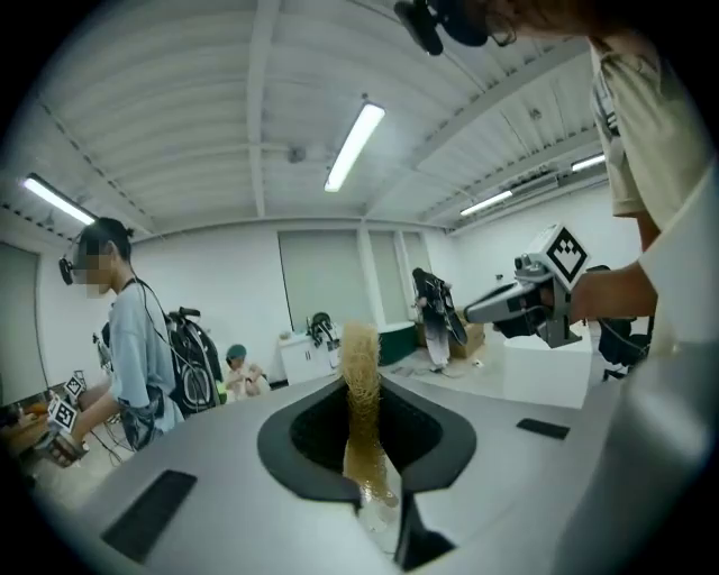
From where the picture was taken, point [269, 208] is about 2.5 meters away.
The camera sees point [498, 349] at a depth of 2.1 meters.
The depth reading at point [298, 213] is 2.7 meters.
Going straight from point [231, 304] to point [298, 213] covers 1.9 meters.
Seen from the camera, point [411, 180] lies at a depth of 2.5 meters.
